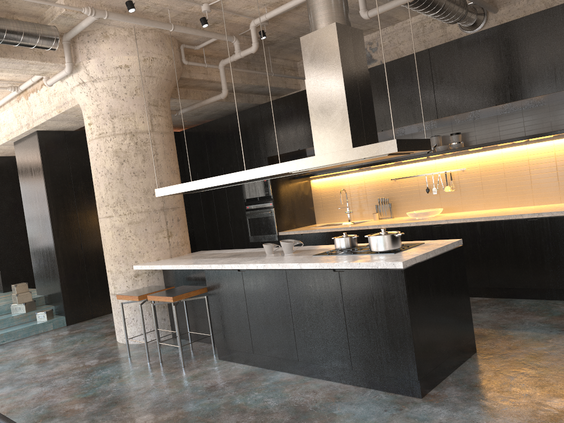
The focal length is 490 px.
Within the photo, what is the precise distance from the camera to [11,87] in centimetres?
696

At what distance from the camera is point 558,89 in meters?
4.97

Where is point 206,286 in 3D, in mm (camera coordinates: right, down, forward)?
(-768, 768, 4992)

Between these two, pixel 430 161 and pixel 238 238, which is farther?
pixel 238 238

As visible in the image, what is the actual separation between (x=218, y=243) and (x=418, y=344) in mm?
5944

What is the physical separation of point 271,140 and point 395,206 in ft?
7.16

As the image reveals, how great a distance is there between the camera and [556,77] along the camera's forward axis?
16.3ft

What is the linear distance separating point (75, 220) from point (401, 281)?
19.7ft

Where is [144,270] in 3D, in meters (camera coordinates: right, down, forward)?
(-1.64, 0.70, 5.82)

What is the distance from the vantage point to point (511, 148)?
6291 mm

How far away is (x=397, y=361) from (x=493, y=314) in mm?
2119

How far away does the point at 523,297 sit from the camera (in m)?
5.44

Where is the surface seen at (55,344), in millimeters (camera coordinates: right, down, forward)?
(-2963, 1743, 6401)

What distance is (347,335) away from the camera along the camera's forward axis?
368 cm

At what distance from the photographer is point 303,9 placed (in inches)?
242

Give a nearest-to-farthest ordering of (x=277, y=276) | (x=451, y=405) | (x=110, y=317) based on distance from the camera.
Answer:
(x=451, y=405), (x=277, y=276), (x=110, y=317)

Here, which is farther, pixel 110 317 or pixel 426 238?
pixel 110 317

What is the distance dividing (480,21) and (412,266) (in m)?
4.37

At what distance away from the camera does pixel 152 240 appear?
5848 mm

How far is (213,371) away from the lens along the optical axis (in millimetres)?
4482

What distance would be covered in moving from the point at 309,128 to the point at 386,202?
5.39 feet

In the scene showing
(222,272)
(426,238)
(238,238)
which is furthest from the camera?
(238,238)
